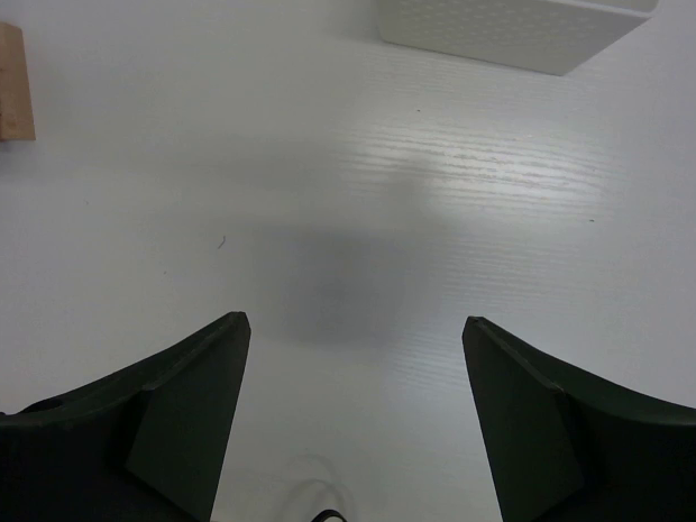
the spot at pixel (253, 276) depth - 0.318 metres
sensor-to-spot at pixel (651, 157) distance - 0.268 metres
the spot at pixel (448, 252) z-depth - 0.296 metres
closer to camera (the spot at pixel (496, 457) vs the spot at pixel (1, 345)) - The spot at pixel (496, 457)
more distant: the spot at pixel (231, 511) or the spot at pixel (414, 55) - The spot at pixel (231, 511)
